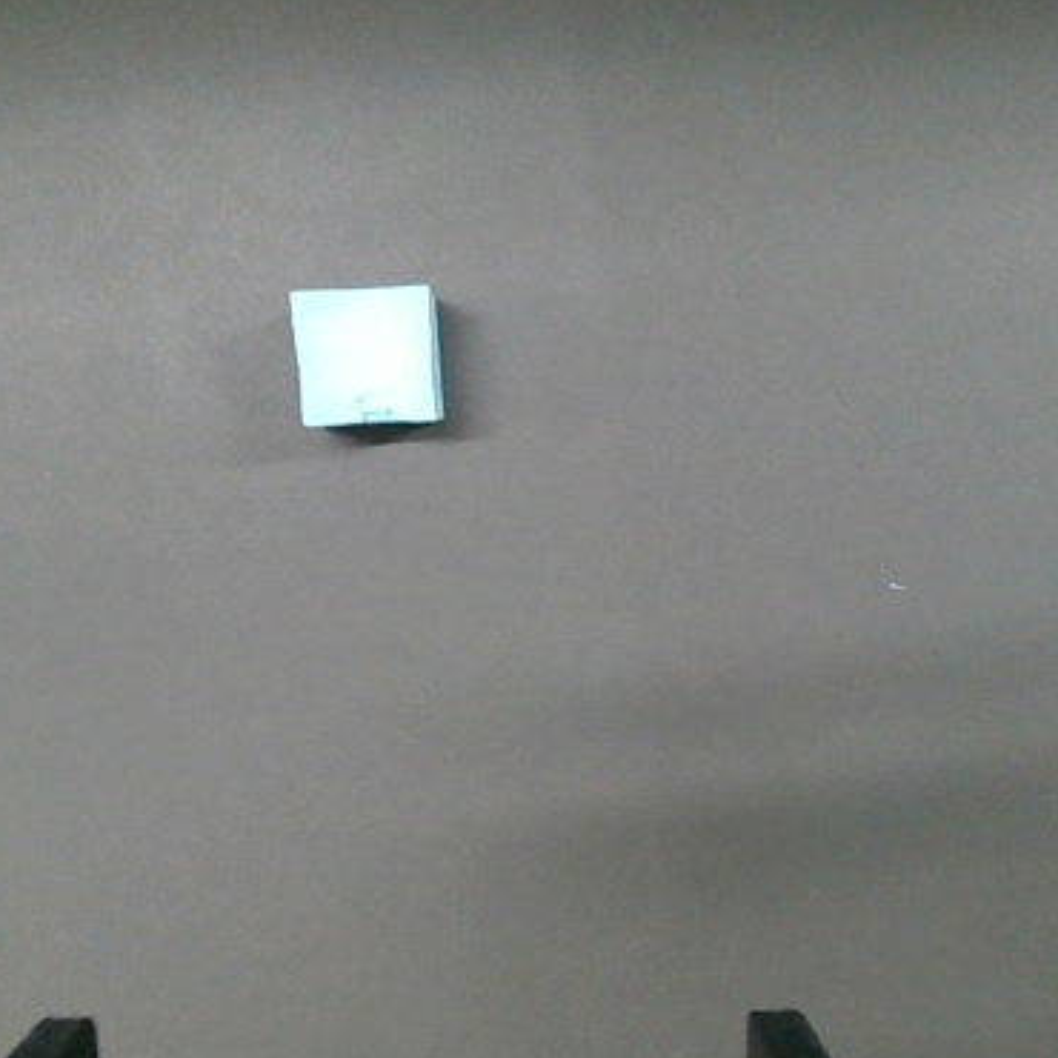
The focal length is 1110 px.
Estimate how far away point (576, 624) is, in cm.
56.9
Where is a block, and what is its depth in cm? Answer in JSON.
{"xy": [364, 341], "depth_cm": 48.6}
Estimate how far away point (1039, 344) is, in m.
0.55
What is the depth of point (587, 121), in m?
0.52
